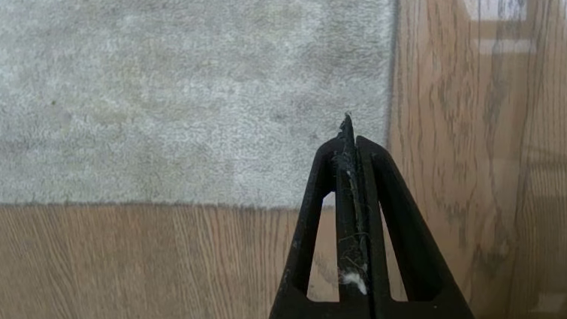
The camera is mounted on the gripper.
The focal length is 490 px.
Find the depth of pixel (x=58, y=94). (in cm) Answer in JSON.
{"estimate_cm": 49.9}
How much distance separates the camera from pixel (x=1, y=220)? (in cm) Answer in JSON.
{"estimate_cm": 56.0}
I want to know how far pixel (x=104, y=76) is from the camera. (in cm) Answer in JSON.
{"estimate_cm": 48.8}
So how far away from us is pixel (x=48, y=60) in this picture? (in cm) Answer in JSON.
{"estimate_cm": 48.8}
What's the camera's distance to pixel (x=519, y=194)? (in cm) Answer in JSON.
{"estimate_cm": 50.2}
